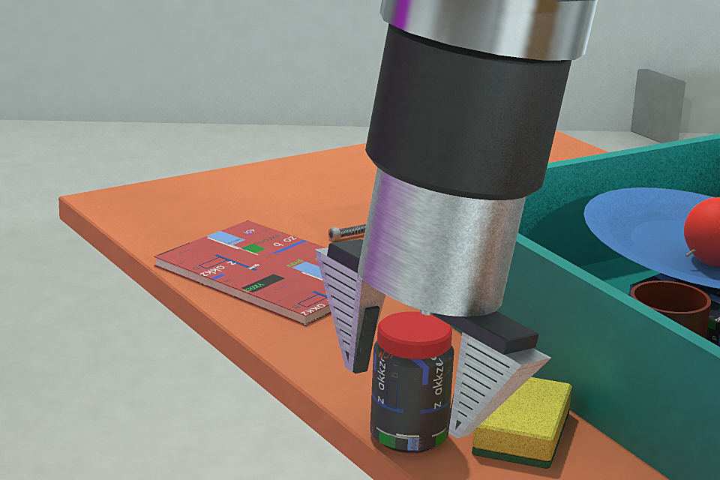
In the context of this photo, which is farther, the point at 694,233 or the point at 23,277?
the point at 23,277

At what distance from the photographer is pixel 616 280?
142.1 centimetres

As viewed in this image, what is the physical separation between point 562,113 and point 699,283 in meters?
3.331

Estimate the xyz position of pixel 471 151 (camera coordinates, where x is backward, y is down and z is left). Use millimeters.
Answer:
(-469, -30, -38)

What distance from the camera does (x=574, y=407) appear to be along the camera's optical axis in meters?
1.164

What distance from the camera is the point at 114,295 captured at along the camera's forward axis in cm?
321.3

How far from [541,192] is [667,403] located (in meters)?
0.374

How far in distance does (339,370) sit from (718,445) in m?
0.349

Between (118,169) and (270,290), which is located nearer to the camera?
(270,290)

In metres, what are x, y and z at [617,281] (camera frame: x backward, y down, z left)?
(-1.418, 0.043, -0.264)

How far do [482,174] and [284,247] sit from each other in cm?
98.5

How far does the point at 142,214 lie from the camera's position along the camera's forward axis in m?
1.554

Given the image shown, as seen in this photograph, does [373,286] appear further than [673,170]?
No

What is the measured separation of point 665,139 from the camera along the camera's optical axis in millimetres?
4401

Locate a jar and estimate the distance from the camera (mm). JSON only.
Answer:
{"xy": [412, 382], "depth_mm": 1065}

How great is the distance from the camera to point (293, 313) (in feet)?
4.300

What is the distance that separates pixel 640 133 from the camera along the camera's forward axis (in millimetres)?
4493

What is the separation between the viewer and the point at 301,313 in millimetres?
1301

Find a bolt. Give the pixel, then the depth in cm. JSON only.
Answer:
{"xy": [345, 232], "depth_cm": 149.9}
